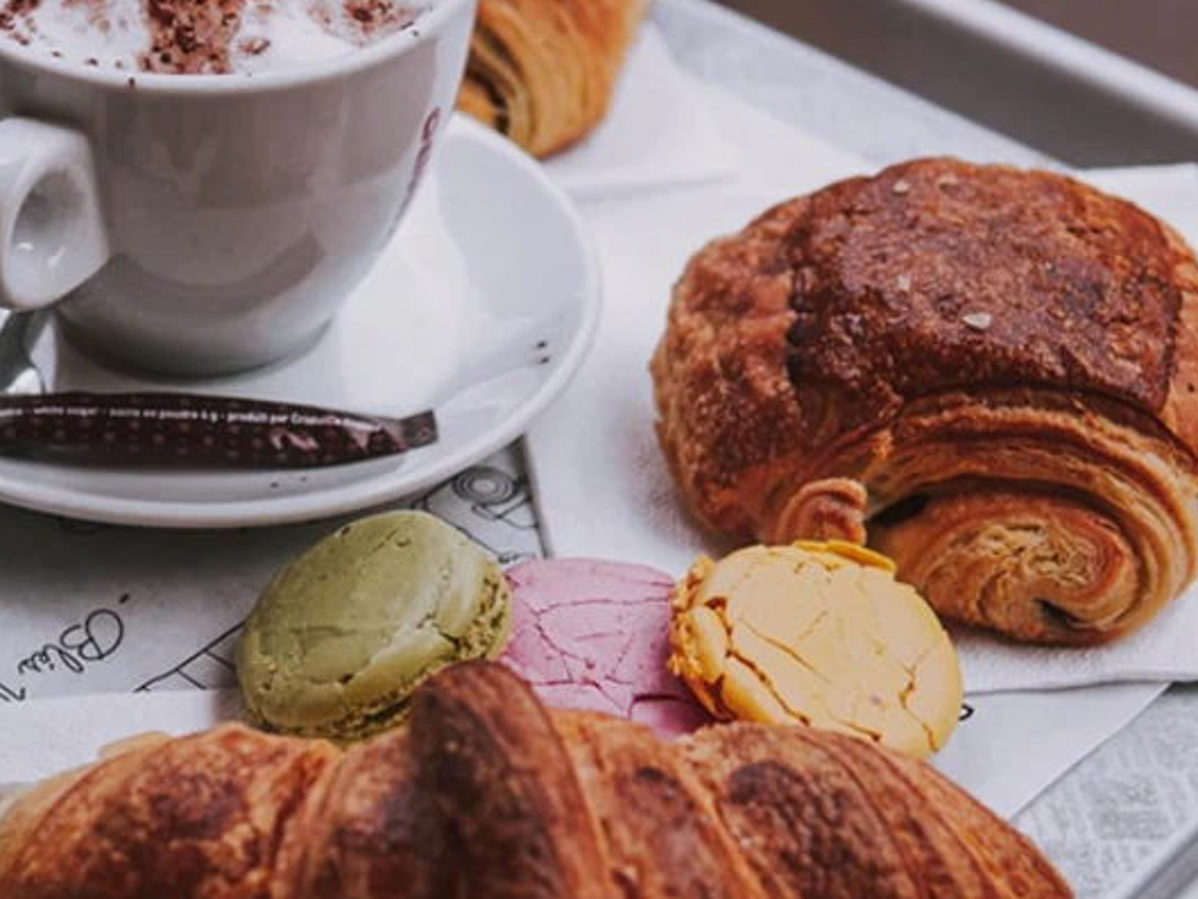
distance from camera to the cracked macaron shell at pixel x=816, y=644 in centimeters? 49.9
What depth does the camera see the white saucer at pixel x=381, y=356 at in centimeters? 57.1
At what distance from the camera does the green macaron at pixel x=368, y=626 appear in centimeters? 49.5
